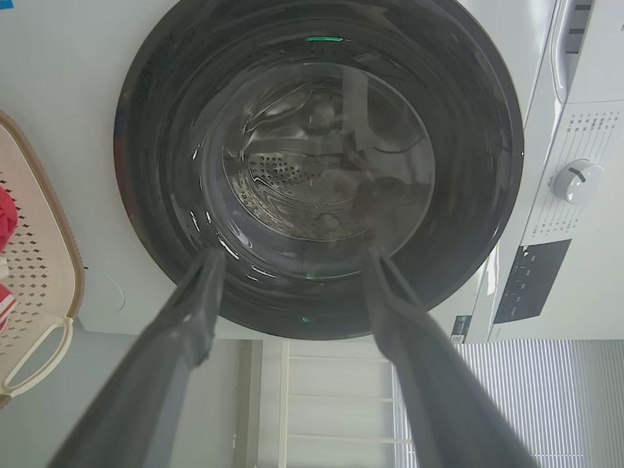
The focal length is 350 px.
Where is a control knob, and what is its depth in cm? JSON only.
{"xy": [576, 181], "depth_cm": 42.1}
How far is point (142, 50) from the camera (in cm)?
35.9
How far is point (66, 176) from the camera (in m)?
0.483
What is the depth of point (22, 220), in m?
0.449
